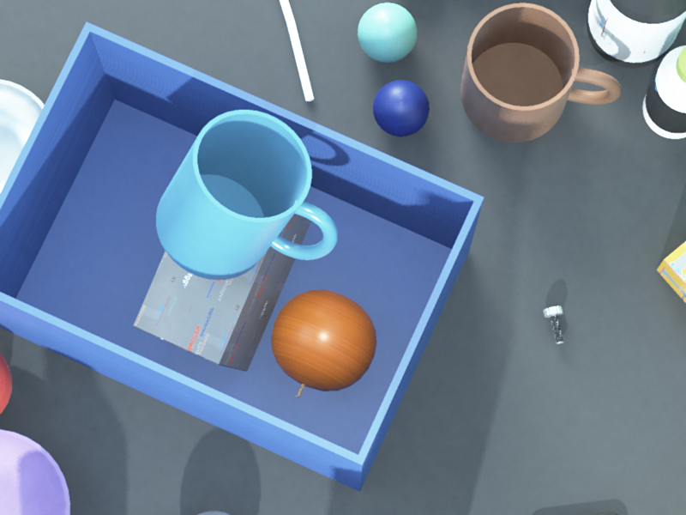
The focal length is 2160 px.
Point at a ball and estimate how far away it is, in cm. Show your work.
Pixel: (387, 33)
Opposite edges: (366, 12), (408, 53)
Apparent size = √((408 - 366)² + (53 - 12)²) = 59 px
Physical size ≈ 4.4 cm
Depth = focal length · physical size / apparent size = 2160 · 4.4 / 59 = 161.1 cm
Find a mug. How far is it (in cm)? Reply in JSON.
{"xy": [247, 184], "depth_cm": 152.7}
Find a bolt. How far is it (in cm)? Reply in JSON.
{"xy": [555, 322], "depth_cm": 160.8}
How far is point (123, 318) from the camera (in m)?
1.615
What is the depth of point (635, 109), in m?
1.653
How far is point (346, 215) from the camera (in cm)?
163.2
